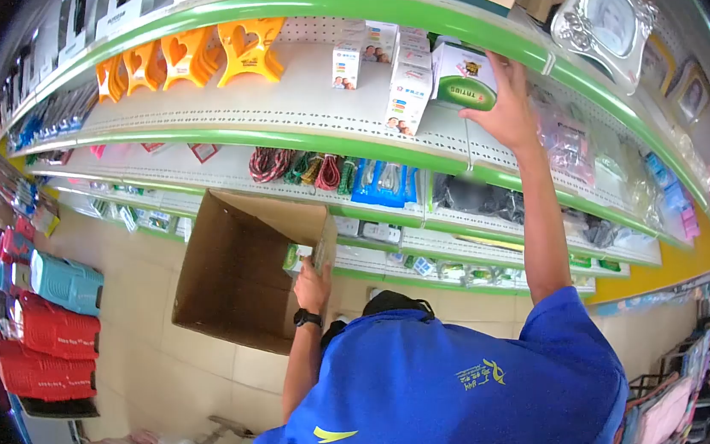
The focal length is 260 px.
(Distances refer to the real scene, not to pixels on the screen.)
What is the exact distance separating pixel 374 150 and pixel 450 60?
215 mm

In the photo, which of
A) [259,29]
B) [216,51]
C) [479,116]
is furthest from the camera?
[216,51]

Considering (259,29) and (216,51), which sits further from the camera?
(216,51)

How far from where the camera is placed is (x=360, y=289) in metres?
1.73

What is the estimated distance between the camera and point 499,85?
0.30m

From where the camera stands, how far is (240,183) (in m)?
0.81

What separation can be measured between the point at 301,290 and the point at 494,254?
101.8 centimetres

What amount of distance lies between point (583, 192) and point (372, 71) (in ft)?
2.05

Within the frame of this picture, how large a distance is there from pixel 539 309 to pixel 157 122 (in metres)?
0.86

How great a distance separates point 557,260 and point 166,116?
860mm

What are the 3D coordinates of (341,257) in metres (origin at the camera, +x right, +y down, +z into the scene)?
(-0.072, 0.196, 1.431)

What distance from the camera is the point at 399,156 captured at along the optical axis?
18.69 inches

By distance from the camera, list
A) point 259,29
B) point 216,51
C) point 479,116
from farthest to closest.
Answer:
point 216,51 > point 259,29 > point 479,116

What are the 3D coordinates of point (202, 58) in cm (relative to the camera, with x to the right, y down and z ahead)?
(-40.8, -43.4, 50.7)

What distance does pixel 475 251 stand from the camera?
3.868 ft

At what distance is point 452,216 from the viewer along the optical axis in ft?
2.65

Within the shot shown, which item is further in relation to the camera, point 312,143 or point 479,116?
point 312,143

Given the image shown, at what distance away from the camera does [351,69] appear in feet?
1.55

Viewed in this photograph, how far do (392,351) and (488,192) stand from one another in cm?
61.3

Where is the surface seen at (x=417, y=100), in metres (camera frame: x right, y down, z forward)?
(0.100, -0.200, 0.391)

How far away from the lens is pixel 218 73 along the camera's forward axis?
544 mm

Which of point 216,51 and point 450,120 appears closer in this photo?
point 450,120

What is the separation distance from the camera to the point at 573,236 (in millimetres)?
839
